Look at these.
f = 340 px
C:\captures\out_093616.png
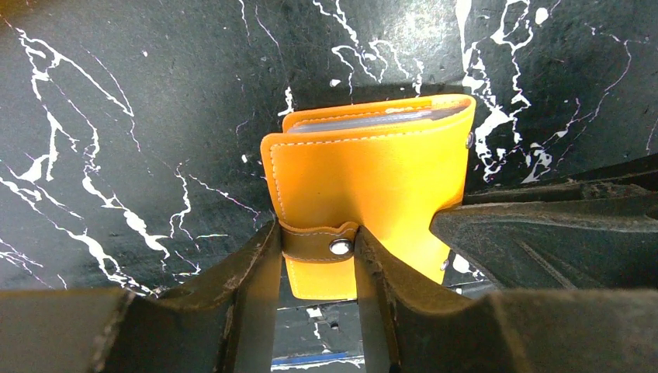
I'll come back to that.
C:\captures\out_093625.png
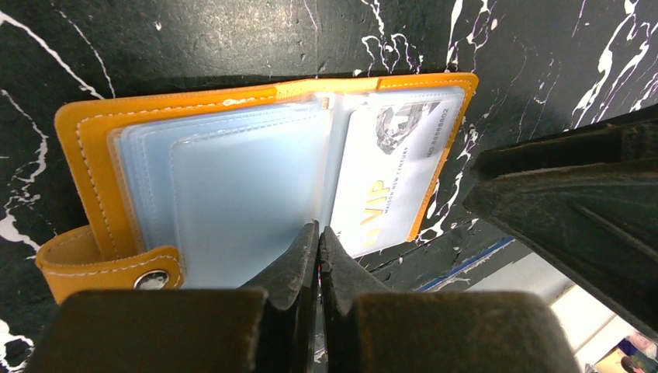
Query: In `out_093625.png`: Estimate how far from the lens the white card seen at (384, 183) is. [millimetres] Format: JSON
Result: {"result_mm": 157}
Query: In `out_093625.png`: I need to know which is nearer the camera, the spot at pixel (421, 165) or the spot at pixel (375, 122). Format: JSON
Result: {"result": "spot at pixel (375, 122)"}
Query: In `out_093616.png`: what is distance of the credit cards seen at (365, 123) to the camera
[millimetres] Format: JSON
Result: {"result_mm": 123}
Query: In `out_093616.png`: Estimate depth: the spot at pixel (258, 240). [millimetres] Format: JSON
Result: {"result_mm": 119}
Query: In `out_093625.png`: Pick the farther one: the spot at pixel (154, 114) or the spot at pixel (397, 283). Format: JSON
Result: {"result": "spot at pixel (397, 283)"}
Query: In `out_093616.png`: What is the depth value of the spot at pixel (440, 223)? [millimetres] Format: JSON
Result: {"result_mm": 143}
